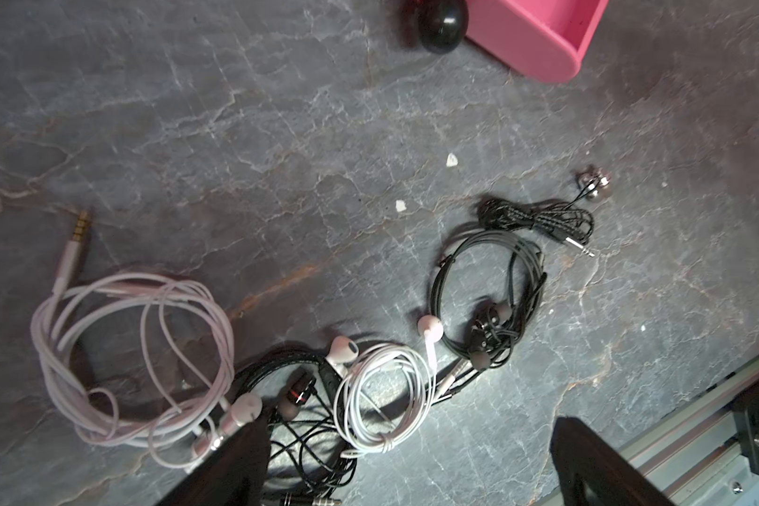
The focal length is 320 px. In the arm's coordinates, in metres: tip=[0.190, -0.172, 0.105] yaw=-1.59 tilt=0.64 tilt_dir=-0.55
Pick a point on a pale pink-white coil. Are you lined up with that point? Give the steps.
Pale pink-white coil: pixel (130, 361)
Spot straight below the gripper: (362, 369)
Error right in the picture ≈ -0.107 m
Error up in the picture ≈ 0.008 m
Picture right, in the arm's axes = (cos(yaw), sin(yaw)) = (cos(-1.59), sin(-1.59)) = (-0.019, -1.000)
Picture up, in the arm's axes = (-sin(yaw), cos(yaw)) = (1.000, -0.019)
Move = error right * picture right + error up * picture up = -0.107 * (-0.019, -1.000) + 0.008 * (1.000, -0.019) = (0.010, 0.107) m
New position = tip + move = (0.190, -0.172) + (0.010, 0.107) = (0.200, -0.065) m
Distance to move = sqrt(0.010^2 + 0.107^2) = 0.107 m
Lined up (within 0.02 m)? 0.107 >= 0.02, so no
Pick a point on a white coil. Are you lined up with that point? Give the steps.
White coil: pixel (383, 395)
Spot straight below the gripper: (362, 369)
Error right in the picture ≈ 0.018 m
Error up in the picture ≈ -0.023 m
Picture right, in the arm's axes = (cos(yaw), sin(yaw)) = (cos(-1.59), sin(-1.59)) = (-0.019, -1.000)
Picture up, in the arm's axes = (-sin(yaw), cos(yaw)) = (1.000, -0.019)
Move = error right * picture right + error up * picture up = 0.018 * (-0.019, -1.000) + (-0.023) * (1.000, -0.019) = (-0.023, -0.018) m
New position = tip + move = (0.190, -0.172) + (-0.023, -0.018) = (0.167, -0.190) m
Distance to move = sqrt((-0.023)^2 + (-0.018)^2) = 0.029 m
Lined up (within 0.02 m)? 0.029 >= 0.02, so no
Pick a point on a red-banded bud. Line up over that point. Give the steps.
Red-banded bud: pixel (300, 391)
Spot straight below the gripper: (362, 369)
Error right in the picture ≈ -0.030 m
Error up in the picture ≈ -0.011 m
Picture right, in the arm's axes = (cos(yaw), sin(yaw)) = (cos(-1.59), sin(-1.59)) = (-0.019, -1.000)
Picture up, in the arm's axes = (-sin(yaw), cos(yaw)) = (1.000, -0.019)
Move = error right * picture right + error up * picture up = -0.030 * (-0.019, -1.000) + (-0.011) * (1.000, -0.019) = (-0.010, 0.030) m
New position = tip + move = (0.190, -0.172) + (-0.010, 0.030) = (0.180, -0.142) m
Distance to move = sqrt((-0.010)^2 + 0.030^2) = 0.032 m
Already lined up (within 0.02 m)? 0.032 >= 0.02, so no
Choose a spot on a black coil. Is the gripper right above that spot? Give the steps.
Black coil: pixel (488, 293)
Spot straight below the gripper: (362, 369)
Error right in the picture ≈ 0.093 m
Error up in the picture ≈ 0.034 m
Picture right, in the arm's axes = (cos(yaw), sin(yaw)) = (cos(-1.59), sin(-1.59)) = (-0.019, -1.000)
Picture up, in the arm's axes = (-sin(yaw), cos(yaw)) = (1.000, -0.019)
Move = error right * picture right + error up * picture up = 0.093 * (-0.019, -1.000) + 0.034 * (1.000, -0.019) = (0.032, -0.094) m
New position = tip + move = (0.190, -0.172) + (0.032, -0.094) = (0.222, -0.266) m
Distance to move = sqrt(0.032^2 + (-0.094)^2) = 0.099 m
Lined up (within 0.02 m)? 0.099 >= 0.02, so no
